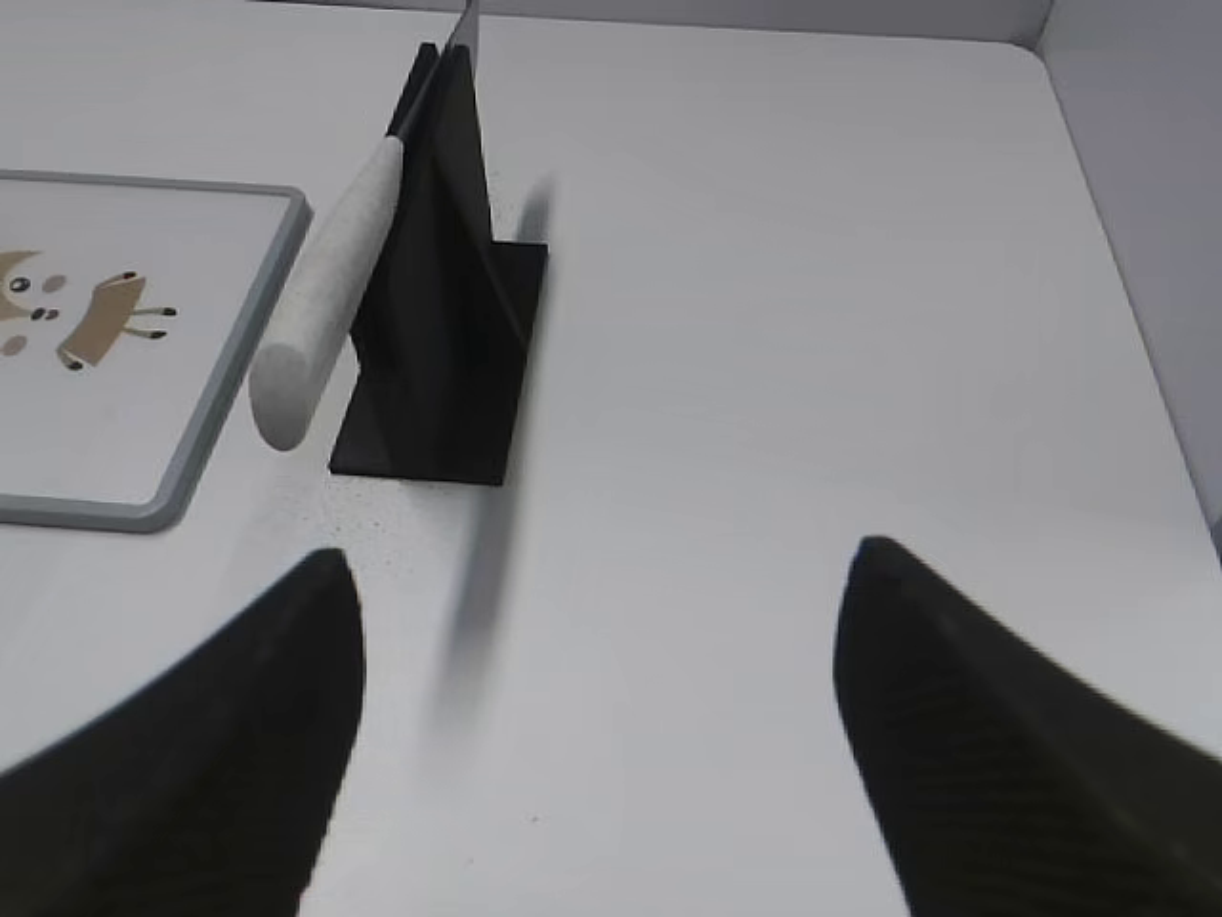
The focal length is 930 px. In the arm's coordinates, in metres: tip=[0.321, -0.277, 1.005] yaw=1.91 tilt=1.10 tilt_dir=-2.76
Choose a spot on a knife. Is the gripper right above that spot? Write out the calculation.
Knife: pixel (335, 287)
Spot straight below the gripper: below the picture
Error right in the picture ≈ -0.087 m
Error up in the picture ≈ 0.157 m
Picture right, in the arm's axes = (cos(yaw), sin(yaw)) = (cos(1.91), sin(1.91)) = (-0.333, 0.943)
Picture up, in the arm's axes = (-sin(yaw), cos(yaw)) = (-0.943, -0.333)
Move = error right × picture right + error up × picture up = -0.087 × (-0.333, 0.943) + 0.157 × (-0.943, -0.333) = (-0.119, -0.134) m
Goal = tip + move = (0.321, -0.277) + (-0.119, -0.134) = (0.202, -0.411) m
Length of the move = √((-0.119)² + (-0.134)²) = 0.179 m
Lined up (within 0.02 m)? 0.179 ≥ 0.02, so no
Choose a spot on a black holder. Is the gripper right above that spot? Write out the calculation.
Black holder: pixel (449, 306)
Spot straight below the gripper: below the picture
Error right in the picture ≈ -0.078 m
Error up in the picture ≈ 0.239 m
Picture right, in the arm's axes = (cos(yaw), sin(yaw)) = (cos(1.91), sin(1.91)) = (-0.333, 0.943)
Picture up, in the arm's axes = (-sin(yaw), cos(yaw)) = (-0.943, -0.333)
Move = error right × picture right + error up × picture up = -0.078 × (-0.333, 0.943) + 0.239 × (-0.943, -0.333) = (-0.199, -0.153) m
Goal = tip + move = (0.321, -0.277) + (-0.199, -0.153) = (0.122, -0.430) m
Length of the move = √((-0.199)² + (-0.153)²) = 0.251 m
Lined up (within 0.02 m)? 0.251 ≥ 0.02, so no
